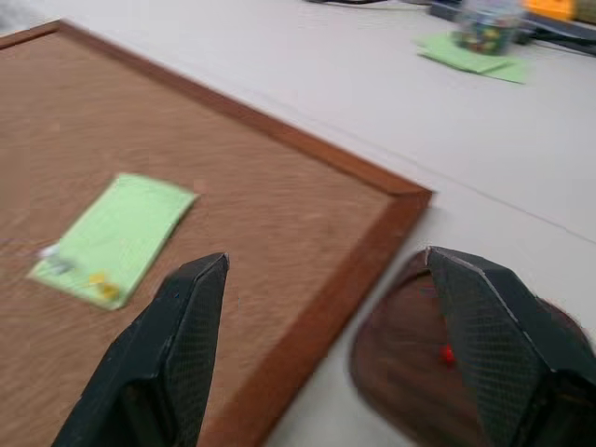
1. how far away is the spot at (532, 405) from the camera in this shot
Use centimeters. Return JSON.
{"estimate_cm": 6.1}
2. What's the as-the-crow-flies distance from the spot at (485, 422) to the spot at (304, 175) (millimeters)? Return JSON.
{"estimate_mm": 170}
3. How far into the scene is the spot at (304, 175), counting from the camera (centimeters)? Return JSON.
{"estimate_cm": 22.5}
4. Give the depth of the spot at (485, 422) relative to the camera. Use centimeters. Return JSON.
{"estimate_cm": 7.4}
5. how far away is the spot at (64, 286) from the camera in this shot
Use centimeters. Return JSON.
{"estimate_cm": 17.0}
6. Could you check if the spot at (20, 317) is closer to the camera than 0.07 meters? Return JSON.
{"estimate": false}
